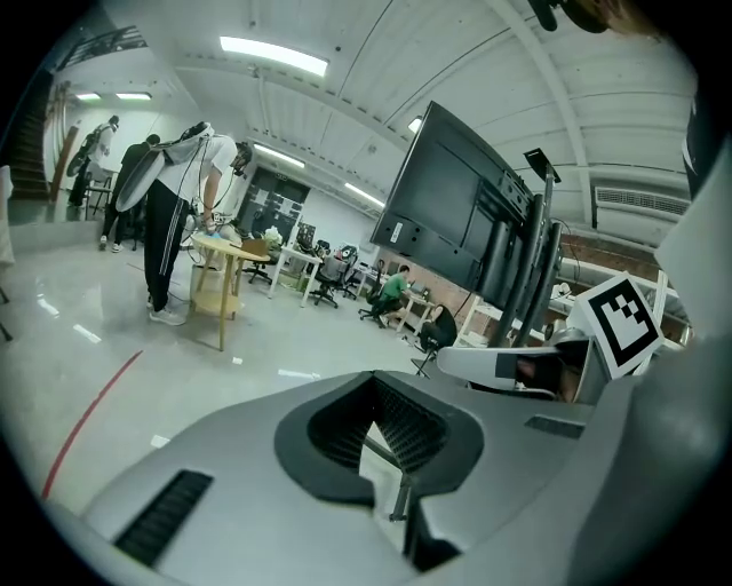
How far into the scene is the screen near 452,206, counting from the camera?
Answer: ~52 centimetres.
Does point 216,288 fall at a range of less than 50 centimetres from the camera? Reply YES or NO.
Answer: NO.
